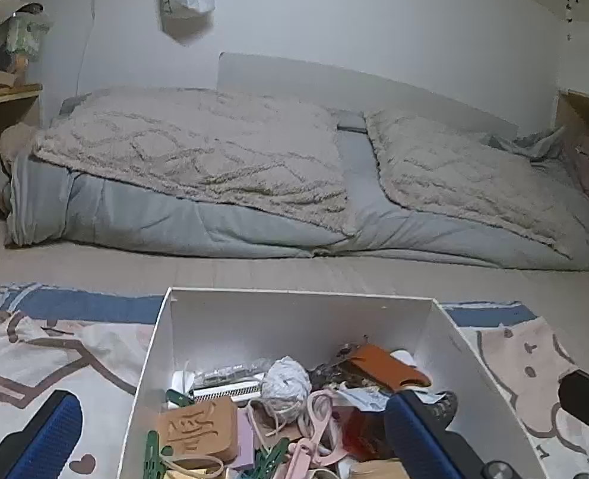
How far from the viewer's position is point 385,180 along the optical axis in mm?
901

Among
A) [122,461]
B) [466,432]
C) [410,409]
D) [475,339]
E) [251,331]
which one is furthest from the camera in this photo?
[475,339]

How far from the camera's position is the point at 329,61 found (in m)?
1.060

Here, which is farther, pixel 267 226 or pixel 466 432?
pixel 267 226

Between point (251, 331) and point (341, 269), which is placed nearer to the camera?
point (251, 331)

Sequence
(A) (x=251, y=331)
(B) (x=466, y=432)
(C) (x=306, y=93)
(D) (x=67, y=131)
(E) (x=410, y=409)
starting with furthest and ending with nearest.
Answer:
(C) (x=306, y=93), (D) (x=67, y=131), (A) (x=251, y=331), (B) (x=466, y=432), (E) (x=410, y=409)

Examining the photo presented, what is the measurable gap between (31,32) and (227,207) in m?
0.778

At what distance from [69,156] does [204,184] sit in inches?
11.13

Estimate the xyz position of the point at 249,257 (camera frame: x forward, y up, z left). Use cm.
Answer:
(71.6, -3.6, 8.8)

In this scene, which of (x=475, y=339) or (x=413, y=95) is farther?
(x=413, y=95)

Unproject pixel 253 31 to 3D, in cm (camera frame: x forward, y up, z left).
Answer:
(98.0, 63.7, 9.4)

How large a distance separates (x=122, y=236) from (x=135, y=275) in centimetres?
10.4

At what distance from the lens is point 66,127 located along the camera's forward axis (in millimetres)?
643

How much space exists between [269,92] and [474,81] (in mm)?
777

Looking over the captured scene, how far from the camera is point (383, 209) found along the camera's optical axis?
829 millimetres

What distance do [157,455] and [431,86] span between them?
1306 millimetres

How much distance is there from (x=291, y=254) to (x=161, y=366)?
459 millimetres

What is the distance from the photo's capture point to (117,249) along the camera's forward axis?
65.4 cm

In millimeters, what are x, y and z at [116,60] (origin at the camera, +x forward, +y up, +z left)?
(923, 568, 509)

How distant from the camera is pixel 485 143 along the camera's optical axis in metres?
1.172

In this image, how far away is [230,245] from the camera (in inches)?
27.69

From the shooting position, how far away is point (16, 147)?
614mm

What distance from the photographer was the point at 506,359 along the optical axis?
50.0cm
